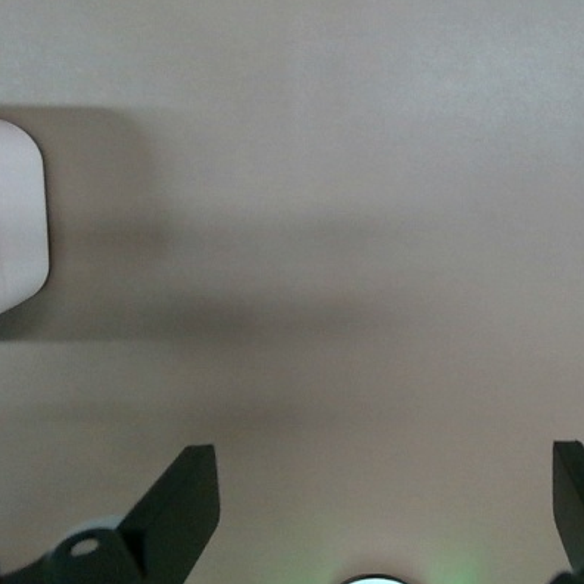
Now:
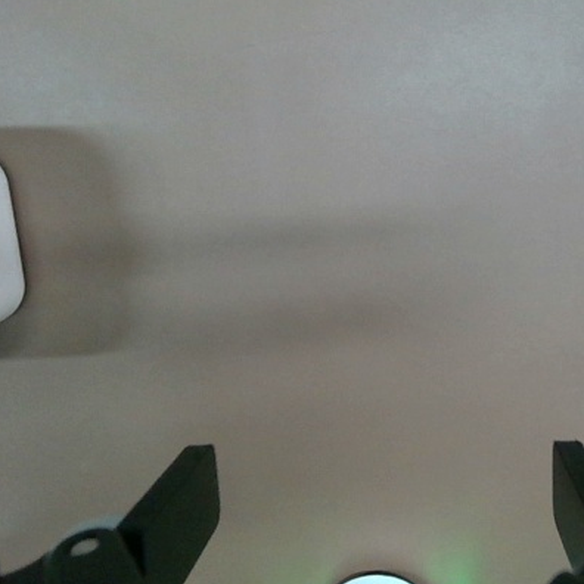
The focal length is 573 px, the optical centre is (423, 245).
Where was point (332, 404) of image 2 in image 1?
[347, 404]
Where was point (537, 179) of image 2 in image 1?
[568, 193]
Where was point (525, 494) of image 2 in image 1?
[532, 505]
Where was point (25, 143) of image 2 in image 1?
[60, 123]
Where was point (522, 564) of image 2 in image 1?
[524, 574]
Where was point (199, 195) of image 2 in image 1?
[231, 187]
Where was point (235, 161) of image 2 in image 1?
[269, 155]
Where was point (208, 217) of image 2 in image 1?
[238, 209]
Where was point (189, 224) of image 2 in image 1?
[218, 215]
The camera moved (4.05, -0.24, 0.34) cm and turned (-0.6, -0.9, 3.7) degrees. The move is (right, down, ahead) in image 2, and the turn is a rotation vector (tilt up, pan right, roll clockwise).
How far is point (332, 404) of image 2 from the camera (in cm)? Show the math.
Match in image 1: (347, 404)
Lens distortion: small
With the camera's turn undone = (347, 404) rotated by (0.6, 0.9, -3.7) degrees = (367, 402)
Parallax in x = 367 - 332 = 35 px
Pixels from centre = 367 - 423 = -56 px
Depth = (focal length · move right - pixels from centre · move ahead) / parallax = (573 · 4.05 - (-56) · 0.34) / 35 = (2320.65 - (-19.04)) / 35 = 2339.69 / 35 = 66.8 cm
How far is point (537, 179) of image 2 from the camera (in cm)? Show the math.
Match in image 1: (568, 193)
Lens distortion: small
With the camera's turn undone = (568, 193) rotated by (0.6, 0.9, -3.7) degrees = (574, 177)
Parallax in x = 574 - 537 = 37 px
Pixels from centre = 574 - 423 = 151 px
Depth = (focal length · move right - pixels from centre · move ahead) / parallax = (573 · 4.05 - 151 · 0.34) / 37 = (2320.65 - 51.34) / 37 = 2269.31 / 37 = 61.3 cm
